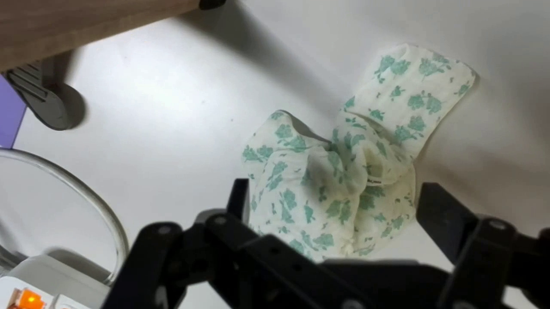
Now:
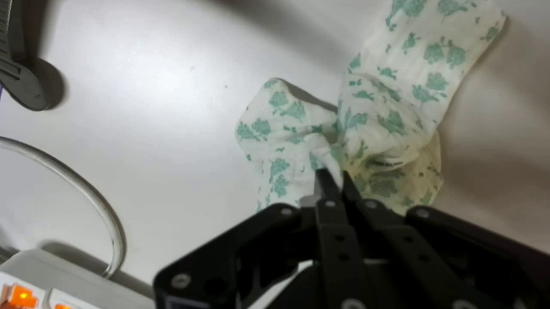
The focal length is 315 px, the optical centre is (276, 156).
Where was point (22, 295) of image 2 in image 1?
[30, 299]
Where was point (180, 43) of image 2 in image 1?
[194, 80]
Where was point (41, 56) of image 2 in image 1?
[67, 82]
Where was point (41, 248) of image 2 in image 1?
[47, 254]
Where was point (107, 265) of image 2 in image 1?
[109, 273]
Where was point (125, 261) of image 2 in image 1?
hidden
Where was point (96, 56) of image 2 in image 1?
[118, 86]
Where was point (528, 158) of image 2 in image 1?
[488, 195]
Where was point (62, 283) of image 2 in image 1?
[68, 289]
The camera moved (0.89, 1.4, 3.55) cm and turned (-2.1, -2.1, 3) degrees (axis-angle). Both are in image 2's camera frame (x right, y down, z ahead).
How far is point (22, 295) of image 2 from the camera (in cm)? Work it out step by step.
In image 1: (30, 299)
Lens distortion: small
With the camera's turn undone = (30, 299) rotated by (2.1, 2.1, -3) degrees = (59, 293)
Shift in x = 59 - 22 = 37 px
Pixels from centre = 59 - 276 = -217 px
Depth = (focal length × move right - pixels from centre × move ahead) / shift = (315 × 0.89 - (-217) × 3.55) / 37 = (280.35 - (-770.35)) / 37 = 1050.7 / 37 = 28.4 cm
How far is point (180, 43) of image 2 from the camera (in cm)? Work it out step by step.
In image 1: (194, 80)
Lens distortion: small
With the camera's turn undone = (194, 80) rotated by (2.1, 2.1, -3) degrees = (201, 73)
Shift in y = 73 - 43 = 30 px
Pixels from centre = 73 - 156 = -83 px
Depth = (focal length × move down - pixels from centre × move ahead) / shift = (315 × 1.4 - (-83) × 3.55) / 30 = (441 - (-294.65)) / 30 = 735.65 / 30 = 24.5 cm
